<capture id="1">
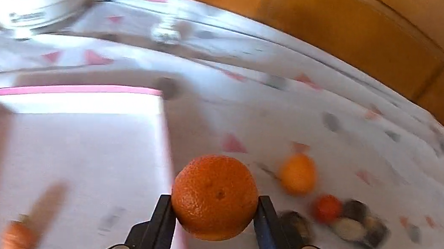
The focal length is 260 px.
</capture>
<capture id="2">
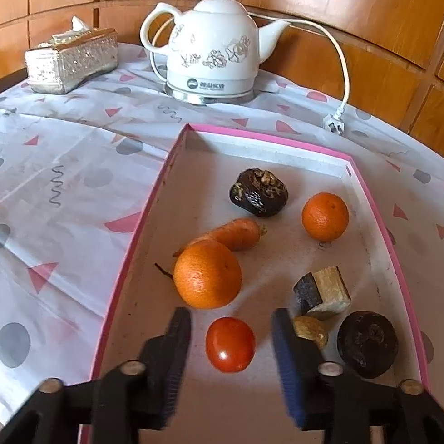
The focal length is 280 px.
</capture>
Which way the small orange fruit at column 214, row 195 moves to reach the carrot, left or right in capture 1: left.
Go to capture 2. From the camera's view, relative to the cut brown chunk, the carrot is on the left.
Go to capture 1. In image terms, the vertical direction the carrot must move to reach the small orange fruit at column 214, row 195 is up.
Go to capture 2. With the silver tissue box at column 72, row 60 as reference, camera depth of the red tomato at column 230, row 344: closer.
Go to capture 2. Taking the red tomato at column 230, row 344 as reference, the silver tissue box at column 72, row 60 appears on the left side in the photo.
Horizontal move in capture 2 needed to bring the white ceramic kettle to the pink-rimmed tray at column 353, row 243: right.
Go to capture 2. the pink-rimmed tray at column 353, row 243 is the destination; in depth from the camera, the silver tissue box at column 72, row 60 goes closer
